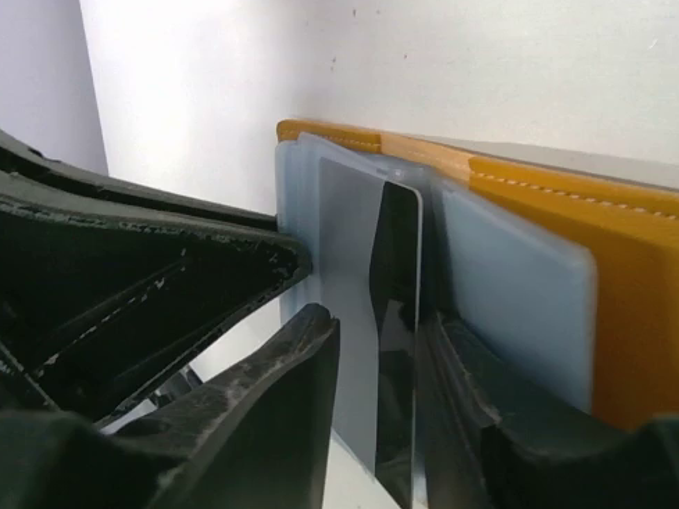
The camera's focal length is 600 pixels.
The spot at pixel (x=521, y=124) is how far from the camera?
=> 0.117 m
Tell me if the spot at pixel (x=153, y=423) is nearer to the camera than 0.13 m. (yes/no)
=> yes
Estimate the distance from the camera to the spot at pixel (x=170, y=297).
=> 0.171 m
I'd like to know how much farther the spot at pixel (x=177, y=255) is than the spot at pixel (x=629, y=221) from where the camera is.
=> 0.074 m
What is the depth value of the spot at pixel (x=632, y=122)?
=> 0.095 m
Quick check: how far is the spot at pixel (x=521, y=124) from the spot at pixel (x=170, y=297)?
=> 0.106 m
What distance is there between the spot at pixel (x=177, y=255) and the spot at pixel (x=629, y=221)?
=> 0.118 m
